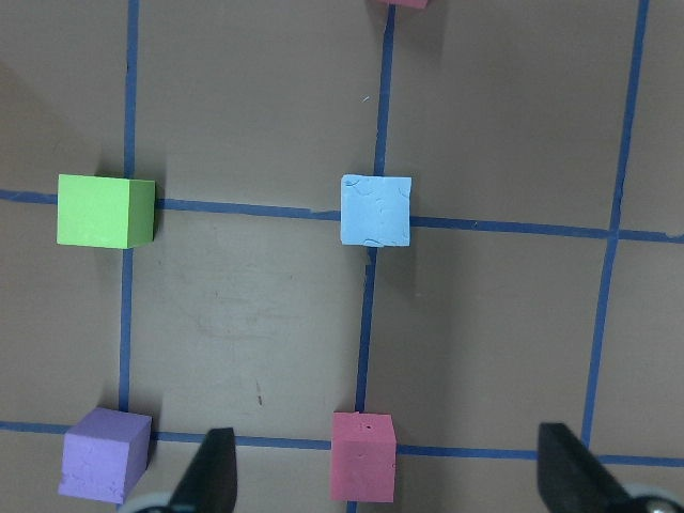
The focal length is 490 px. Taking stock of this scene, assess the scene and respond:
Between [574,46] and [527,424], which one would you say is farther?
[527,424]

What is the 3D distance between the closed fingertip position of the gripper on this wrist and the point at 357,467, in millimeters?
323

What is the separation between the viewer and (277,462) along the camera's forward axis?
51.2 centimetres

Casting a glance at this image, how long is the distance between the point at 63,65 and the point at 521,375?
53.9 centimetres

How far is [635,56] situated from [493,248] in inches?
8.99

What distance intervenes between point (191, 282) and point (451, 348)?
26.9 centimetres

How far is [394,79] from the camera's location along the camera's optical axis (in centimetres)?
47.2

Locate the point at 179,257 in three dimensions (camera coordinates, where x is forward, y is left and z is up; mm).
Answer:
(486, 165, -1)

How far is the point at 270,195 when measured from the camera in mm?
481

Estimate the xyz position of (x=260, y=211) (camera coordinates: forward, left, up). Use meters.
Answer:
(0.483, 0.084, 0.043)

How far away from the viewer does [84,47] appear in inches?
18.10

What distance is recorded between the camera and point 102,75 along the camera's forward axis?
0.46 m

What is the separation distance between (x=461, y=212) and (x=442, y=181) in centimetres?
3.6

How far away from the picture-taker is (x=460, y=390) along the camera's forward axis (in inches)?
20.02

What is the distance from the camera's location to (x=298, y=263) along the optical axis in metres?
0.49

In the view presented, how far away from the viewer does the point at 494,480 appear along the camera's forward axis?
1.710 ft

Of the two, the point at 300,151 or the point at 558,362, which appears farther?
the point at 558,362

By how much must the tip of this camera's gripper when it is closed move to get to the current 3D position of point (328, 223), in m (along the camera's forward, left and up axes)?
(0.326, 0.030, 0.090)

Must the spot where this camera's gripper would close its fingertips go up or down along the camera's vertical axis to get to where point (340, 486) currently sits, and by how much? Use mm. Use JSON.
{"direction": "down", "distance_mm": 154}

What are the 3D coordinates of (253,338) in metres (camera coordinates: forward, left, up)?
(0.497, 0.093, -0.083)

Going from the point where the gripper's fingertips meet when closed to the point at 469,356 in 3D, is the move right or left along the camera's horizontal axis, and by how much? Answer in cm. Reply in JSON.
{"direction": "right", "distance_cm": 11.4}

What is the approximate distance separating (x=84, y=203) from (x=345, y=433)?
12.18 inches

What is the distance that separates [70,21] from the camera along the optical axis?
17.99 inches

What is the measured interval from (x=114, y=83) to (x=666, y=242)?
0.56 metres
